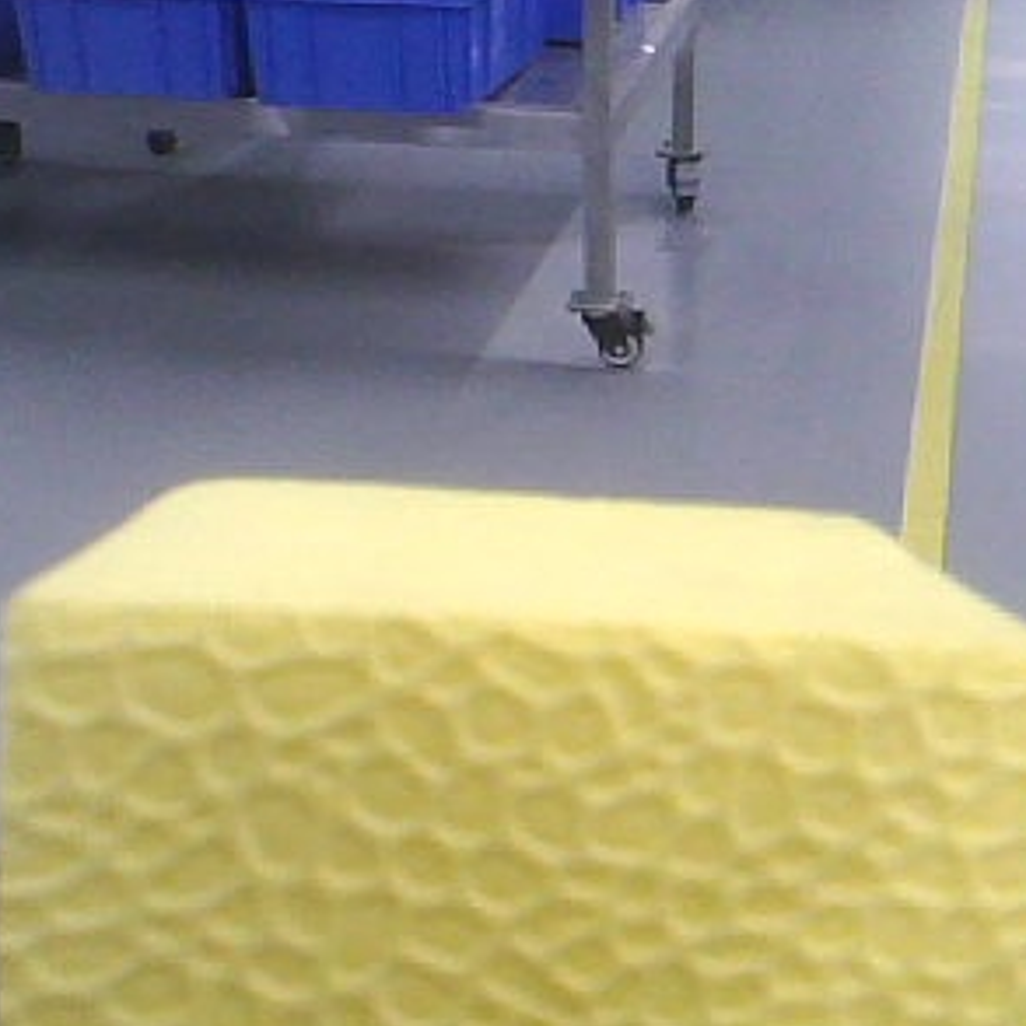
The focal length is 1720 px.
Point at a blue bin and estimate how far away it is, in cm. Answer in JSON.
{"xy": [386, 19], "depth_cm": 233.5}
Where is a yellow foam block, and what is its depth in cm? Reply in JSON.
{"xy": [534, 894], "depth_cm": 8.1}
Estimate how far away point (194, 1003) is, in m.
0.083
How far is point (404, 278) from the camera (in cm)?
286.0
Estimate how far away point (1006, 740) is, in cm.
8.3
